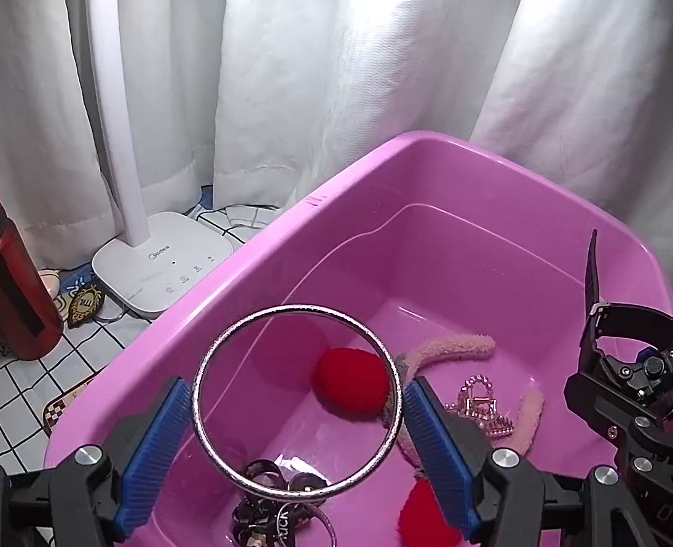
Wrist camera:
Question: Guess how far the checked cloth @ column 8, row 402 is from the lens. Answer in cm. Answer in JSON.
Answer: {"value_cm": 23.9}

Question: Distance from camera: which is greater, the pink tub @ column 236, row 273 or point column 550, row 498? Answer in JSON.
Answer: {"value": "pink tub @ column 236, row 273"}

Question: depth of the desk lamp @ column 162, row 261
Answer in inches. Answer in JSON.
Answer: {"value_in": 15.1}

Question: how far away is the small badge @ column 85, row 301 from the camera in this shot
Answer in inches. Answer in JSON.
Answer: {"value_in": 13.4}

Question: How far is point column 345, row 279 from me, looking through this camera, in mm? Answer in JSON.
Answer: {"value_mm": 271}

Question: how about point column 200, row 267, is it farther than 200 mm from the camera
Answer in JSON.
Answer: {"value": true}

